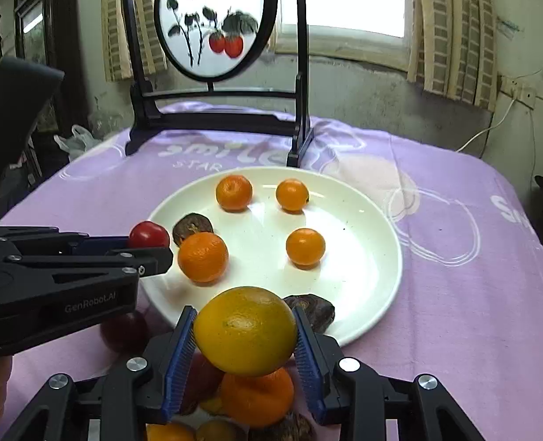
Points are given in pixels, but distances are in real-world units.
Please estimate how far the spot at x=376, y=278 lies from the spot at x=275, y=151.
Approx. 29.6 cm
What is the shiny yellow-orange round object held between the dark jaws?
It looks like a round citrus fruit, such as an orange.
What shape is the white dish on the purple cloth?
The white dish is round.
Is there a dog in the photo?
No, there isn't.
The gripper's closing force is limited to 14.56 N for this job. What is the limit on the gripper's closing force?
The closing force is limited to 14.56 N.
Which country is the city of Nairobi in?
Nairobi is in Kenya.
